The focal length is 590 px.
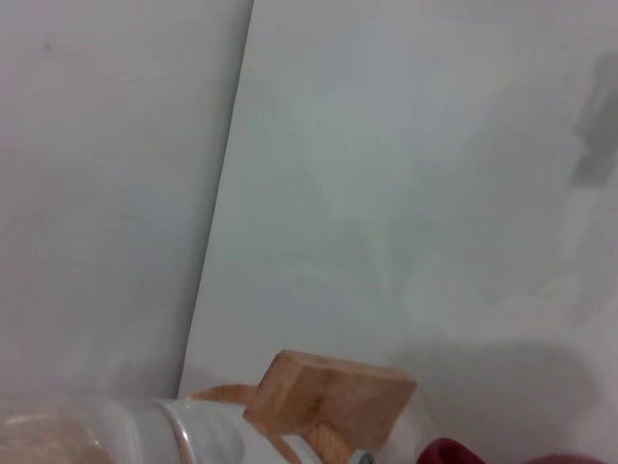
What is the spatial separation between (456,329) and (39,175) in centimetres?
26.3

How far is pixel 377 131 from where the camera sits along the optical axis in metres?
0.40

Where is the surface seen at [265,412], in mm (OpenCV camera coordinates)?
(-15, 69, 230)

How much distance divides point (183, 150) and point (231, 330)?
140 millimetres

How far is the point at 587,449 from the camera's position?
0.951 feet

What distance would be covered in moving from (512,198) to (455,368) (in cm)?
10.2

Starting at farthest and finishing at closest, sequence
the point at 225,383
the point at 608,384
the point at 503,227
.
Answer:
the point at 225,383 → the point at 503,227 → the point at 608,384

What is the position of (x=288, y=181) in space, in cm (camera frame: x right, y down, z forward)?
(-1.0, -3.9, 42.8)

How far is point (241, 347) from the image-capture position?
0.41 metres

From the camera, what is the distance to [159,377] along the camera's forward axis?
439mm

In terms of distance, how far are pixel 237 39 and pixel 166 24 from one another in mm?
76

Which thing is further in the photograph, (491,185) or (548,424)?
(491,185)

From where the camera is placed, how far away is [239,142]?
462 millimetres

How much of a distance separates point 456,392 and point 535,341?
51 millimetres

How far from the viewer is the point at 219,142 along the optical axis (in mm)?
476

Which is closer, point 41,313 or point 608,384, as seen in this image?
point 608,384

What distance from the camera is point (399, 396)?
32.5cm

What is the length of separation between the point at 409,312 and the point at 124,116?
0.23 meters

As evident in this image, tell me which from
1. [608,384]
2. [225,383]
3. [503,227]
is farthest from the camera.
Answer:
[225,383]

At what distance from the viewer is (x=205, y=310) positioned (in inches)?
17.28

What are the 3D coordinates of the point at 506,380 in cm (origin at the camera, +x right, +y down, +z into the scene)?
(10.9, 7.8, 31.7)

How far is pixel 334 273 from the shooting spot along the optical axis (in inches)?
15.30

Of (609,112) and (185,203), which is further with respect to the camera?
(185,203)
